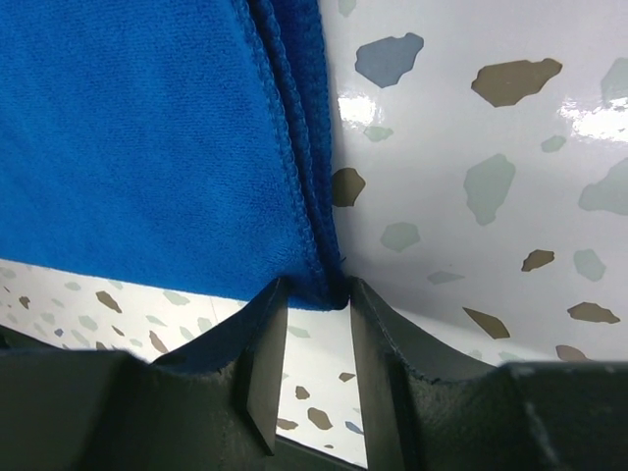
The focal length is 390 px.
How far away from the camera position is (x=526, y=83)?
94 millimetres

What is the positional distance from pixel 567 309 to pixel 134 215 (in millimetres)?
163

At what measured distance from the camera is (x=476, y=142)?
0.347 feet

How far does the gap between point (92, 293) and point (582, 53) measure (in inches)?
10.54

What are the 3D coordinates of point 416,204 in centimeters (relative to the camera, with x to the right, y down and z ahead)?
(3.0, -1.2, 12.3)

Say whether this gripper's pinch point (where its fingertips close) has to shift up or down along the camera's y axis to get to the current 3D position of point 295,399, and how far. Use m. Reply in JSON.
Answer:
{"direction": "down", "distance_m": 0.070}

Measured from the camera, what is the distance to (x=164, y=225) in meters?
0.154

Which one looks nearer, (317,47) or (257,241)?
(317,47)

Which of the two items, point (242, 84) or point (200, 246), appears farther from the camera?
point (200, 246)

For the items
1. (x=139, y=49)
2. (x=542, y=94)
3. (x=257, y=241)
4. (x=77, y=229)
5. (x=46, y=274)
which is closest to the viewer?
(x=542, y=94)

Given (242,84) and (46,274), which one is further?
(46,274)

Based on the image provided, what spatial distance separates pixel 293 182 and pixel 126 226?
0.295 feet

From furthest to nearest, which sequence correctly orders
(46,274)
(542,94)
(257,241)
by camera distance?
1. (46,274)
2. (257,241)
3. (542,94)

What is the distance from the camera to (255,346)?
0.082 metres

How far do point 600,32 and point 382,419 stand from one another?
3.72 inches

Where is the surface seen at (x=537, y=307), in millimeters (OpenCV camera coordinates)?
(71, 22, 125)

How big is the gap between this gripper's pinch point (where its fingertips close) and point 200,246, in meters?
0.049

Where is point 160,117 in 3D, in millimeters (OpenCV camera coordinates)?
(-53, -41, 126)

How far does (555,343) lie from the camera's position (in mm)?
130

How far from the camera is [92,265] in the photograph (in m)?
0.193

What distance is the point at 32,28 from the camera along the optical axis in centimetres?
12.6

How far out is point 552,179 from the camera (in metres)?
0.103

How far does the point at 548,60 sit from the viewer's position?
9.0cm

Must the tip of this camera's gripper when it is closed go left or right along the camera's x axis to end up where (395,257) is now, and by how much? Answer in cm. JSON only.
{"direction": "right", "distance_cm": 2.8}

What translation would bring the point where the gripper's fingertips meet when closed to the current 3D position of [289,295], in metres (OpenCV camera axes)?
(-0.011, 0.003, 0.000)

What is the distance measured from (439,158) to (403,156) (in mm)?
10

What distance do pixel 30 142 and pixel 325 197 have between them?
129mm
